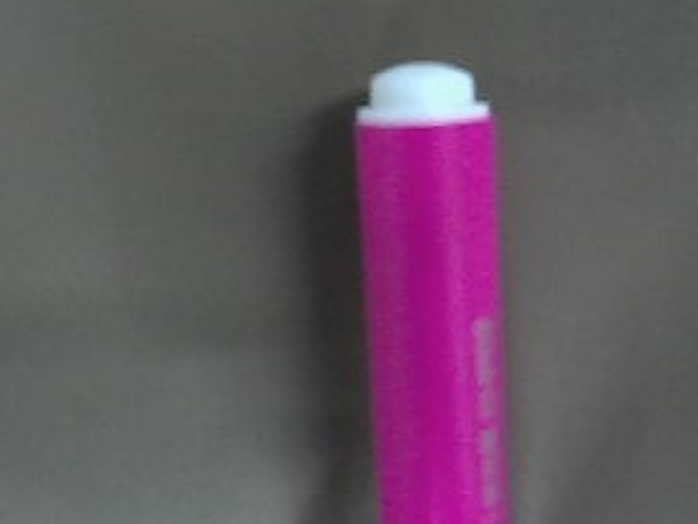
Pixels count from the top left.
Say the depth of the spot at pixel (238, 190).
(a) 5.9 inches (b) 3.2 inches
a
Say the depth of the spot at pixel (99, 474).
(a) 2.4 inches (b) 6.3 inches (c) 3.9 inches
b
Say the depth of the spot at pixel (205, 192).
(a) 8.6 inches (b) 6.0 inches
b
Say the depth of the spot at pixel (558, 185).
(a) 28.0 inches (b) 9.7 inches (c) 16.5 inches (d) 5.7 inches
d
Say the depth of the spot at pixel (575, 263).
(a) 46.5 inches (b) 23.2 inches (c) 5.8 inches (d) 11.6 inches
c
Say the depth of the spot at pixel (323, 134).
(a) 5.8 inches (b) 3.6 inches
a
